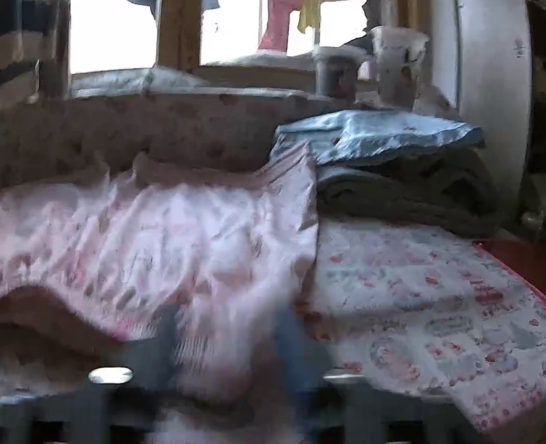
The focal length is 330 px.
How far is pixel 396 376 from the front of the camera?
151 millimetres

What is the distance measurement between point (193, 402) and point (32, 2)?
0.61 m

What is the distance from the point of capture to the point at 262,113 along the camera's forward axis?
53.6cm

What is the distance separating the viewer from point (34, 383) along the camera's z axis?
111 millimetres

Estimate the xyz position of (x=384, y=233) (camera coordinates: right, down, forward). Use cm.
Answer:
(12.1, 1.2, 33.6)

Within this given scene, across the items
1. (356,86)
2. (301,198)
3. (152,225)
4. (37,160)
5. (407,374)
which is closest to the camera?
(407,374)

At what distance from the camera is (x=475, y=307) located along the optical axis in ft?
0.69

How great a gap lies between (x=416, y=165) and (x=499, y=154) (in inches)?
10.24

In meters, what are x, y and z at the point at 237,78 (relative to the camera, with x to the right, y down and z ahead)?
(-0.068, -0.306, 0.649)

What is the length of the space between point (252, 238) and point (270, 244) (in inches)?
0.62

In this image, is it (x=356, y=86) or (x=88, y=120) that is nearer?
(x=88, y=120)

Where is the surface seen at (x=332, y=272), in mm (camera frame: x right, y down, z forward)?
(45, 38, 241)

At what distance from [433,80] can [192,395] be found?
2.668ft

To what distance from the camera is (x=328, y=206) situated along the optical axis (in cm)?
38.8

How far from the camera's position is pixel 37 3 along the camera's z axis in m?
0.35

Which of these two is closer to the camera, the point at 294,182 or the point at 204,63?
the point at 294,182

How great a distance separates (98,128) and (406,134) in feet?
1.60

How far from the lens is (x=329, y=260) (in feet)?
0.86

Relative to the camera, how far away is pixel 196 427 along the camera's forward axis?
0.11 metres

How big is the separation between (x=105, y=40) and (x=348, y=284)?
3.530 ft

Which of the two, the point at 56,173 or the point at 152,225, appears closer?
the point at 152,225

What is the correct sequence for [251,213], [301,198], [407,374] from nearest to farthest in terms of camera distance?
1. [407,374]
2. [251,213]
3. [301,198]

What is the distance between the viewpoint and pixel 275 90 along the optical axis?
0.56m
